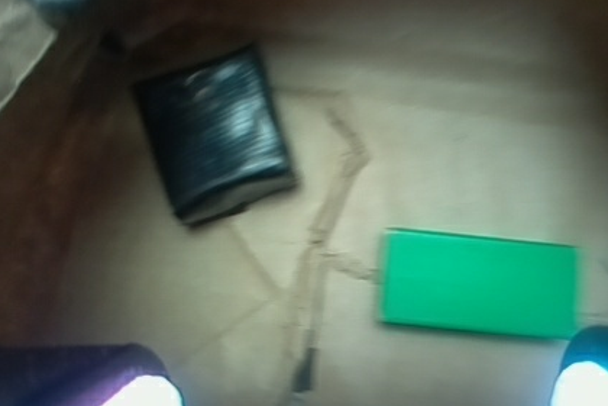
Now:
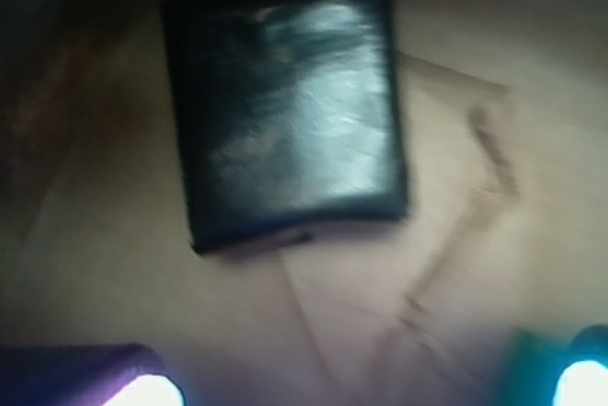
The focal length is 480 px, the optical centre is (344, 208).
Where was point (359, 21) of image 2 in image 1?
[244, 71]
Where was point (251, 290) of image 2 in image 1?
[216, 246]
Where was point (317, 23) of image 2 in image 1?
[221, 77]
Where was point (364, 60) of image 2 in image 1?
[250, 92]
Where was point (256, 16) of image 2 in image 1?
[187, 80]
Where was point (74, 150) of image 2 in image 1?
[89, 187]
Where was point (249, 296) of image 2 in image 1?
[215, 250]
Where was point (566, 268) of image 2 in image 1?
[405, 189]
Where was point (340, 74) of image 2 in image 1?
[238, 102]
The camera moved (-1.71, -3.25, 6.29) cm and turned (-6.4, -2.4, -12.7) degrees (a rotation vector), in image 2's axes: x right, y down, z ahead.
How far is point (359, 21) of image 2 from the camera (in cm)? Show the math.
In image 1: (244, 71)
Lens distortion: small
Corrected for the turn = (244, 71) rotated by (6.4, 2.4, 12.7) degrees = (301, -5)
Shift in x = 301 - 359 = -58 px
Pixels from centre = 301 - 344 = -43 px
Depth = (focal length * move right - pixels from centre * move ahead) / shift = (480 * (-1.71) - (-43) * 6.29) / (-58) = (-820.8 - (-270.47)) / (-58) = -550.33 / (-58) = 9.5 cm
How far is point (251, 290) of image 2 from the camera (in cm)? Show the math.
In image 1: (216, 246)
Lens distortion: small
Corrected for the turn = (216, 246) rotated by (6.4, 2.4, 12.7) degrees = (238, 166)
Shift in y = 166 - 290 = -124 px
Pixels from centre = 166 - 208 = -42 px
Depth = (focal length * move down - pixels from centre * move ahead) / shift = (480 * (-3.25) - (-42) * 6.29) / (-124) = (-1560 - (-264.18)) / (-124) = -1295.82 / (-124) = 10.5 cm
